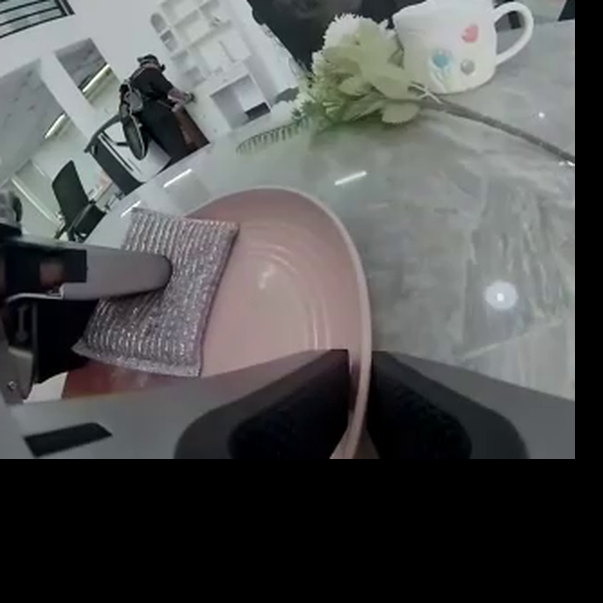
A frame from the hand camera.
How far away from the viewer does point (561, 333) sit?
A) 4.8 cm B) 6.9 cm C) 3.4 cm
B)
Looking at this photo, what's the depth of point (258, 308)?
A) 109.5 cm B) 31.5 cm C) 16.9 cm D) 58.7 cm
C)
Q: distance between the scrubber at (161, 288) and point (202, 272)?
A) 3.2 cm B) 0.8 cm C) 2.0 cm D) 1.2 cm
A)
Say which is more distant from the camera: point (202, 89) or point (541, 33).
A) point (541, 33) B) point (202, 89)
B)
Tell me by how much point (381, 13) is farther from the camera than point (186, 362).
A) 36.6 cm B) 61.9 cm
A)
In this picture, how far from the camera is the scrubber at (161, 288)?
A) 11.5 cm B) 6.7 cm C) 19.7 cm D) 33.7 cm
C)
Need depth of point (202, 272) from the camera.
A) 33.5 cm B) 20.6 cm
B)
